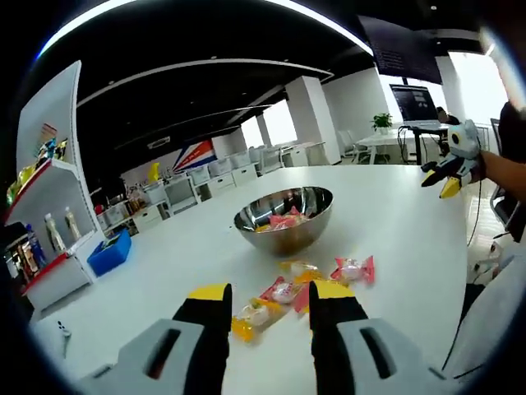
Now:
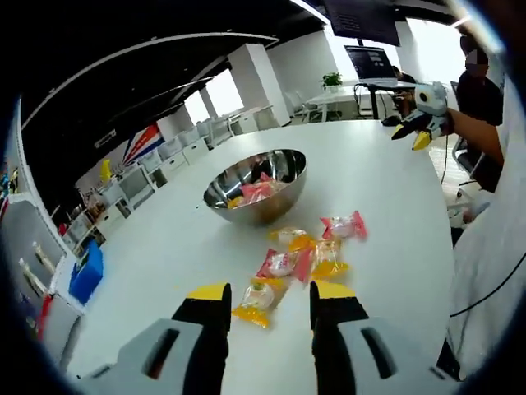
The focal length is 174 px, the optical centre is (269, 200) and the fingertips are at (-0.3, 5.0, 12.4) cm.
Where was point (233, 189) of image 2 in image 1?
[262, 217]
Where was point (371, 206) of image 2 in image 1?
[389, 254]
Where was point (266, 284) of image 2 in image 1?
[264, 305]
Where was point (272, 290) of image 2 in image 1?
[268, 312]
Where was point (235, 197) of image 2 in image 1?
[263, 224]
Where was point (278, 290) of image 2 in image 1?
[274, 313]
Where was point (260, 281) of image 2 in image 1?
[259, 302]
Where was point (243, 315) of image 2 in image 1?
[237, 328]
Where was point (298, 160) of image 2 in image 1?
[327, 199]
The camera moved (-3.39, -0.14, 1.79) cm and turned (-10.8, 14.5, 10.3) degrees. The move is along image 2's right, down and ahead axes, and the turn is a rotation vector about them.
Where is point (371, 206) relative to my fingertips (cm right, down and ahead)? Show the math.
Match in image 1: (389, 254)
Lens distortion: too large to triangulate
Depth ≈ 26.5 cm
Right of the camera ≈ 17.9 cm
Down from the camera ≈ 1.2 cm
Offset = (right, down, depth) - fingertips = (17.9, 1.2, 26.5) - (-0.3, 5.0, 12.4) = (18.2, -3.8, 14.1) cm
Between the fingers? no
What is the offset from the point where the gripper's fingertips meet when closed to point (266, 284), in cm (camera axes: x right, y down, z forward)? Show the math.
Match in image 1: (264, 305)
Lens distortion: too large to triangulate
Depth ≈ 20.1 cm
Right of the camera ≈ -0.4 cm
Down from the camera ≈ 10.6 cm
Offset = (right, down, depth) - fingertips = (-0.4, 10.6, 20.1) - (-0.3, 5.0, 12.4) = (-0.1, 5.6, 7.7) cm
Between the fingers? no
